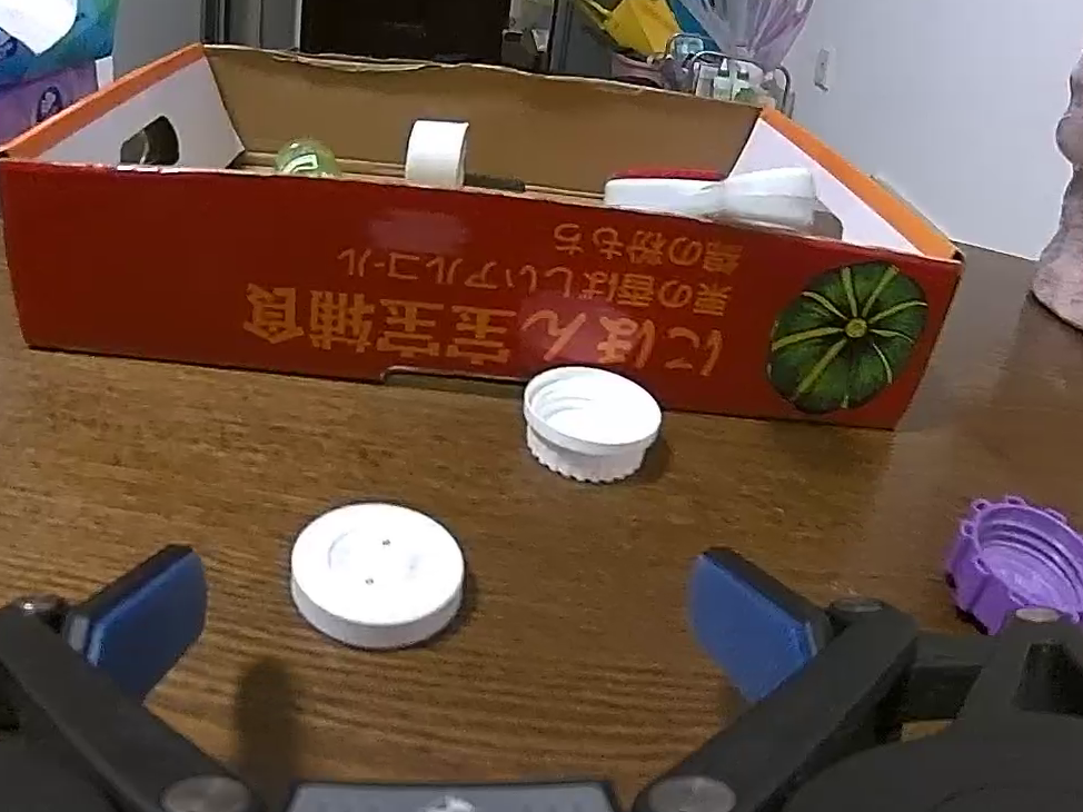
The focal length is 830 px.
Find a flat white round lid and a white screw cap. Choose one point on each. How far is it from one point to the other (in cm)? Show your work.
Flat white round lid: at (379, 588), depth ≈ 18.3 cm
White screw cap: at (593, 422), depth ≈ 24.1 cm
Gap in the image plane ≈ 6.7 cm
Depth gap = 24.1 - 18.3 = 5.8 cm
Straight-line distance = √(gap in the image plane² + depth gap²) = √(6.7² + 5.8²) = 8.9 cm
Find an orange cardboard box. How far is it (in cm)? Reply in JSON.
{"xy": [474, 316], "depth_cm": 25.9}
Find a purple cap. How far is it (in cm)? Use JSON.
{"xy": [1030, 566], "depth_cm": 19.2}
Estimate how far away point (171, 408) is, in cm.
25.1
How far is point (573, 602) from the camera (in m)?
0.198
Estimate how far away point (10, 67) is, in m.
0.356
